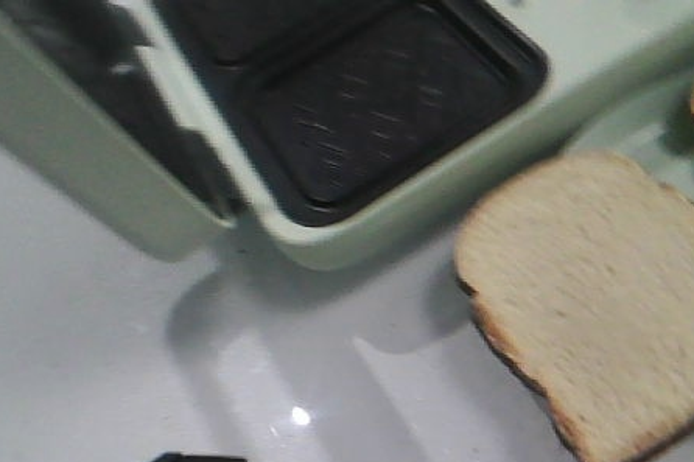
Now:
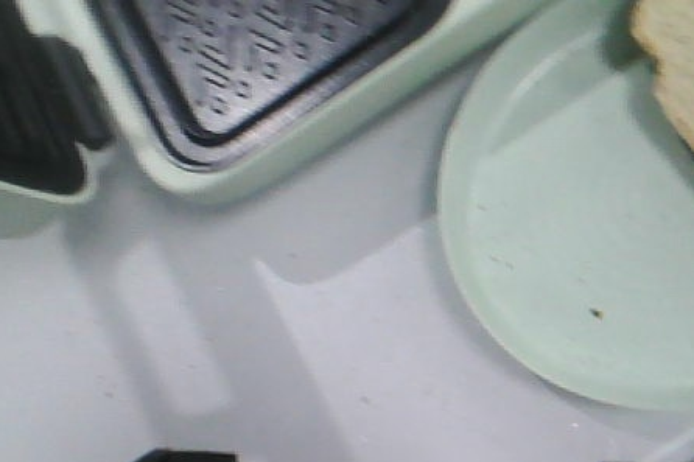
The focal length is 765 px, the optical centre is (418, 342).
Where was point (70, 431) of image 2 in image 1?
out of view
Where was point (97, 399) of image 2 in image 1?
out of view
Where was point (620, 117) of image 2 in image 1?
[692, 185]
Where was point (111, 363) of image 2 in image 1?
[207, 445]
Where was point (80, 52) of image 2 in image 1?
[216, 143]
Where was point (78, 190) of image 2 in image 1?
[219, 224]
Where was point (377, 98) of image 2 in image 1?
[475, 169]
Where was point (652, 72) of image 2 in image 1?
out of view
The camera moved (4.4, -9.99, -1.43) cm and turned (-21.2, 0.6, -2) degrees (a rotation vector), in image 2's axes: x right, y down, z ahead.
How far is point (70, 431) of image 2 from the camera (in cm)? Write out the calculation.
Match in image 1: out of view, so can't triangulate
Depth by eye ≈ 37.2 cm
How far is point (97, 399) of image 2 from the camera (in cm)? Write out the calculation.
Match in image 1: out of view, so can't triangulate
Depth by eye ≈ 37.1 cm
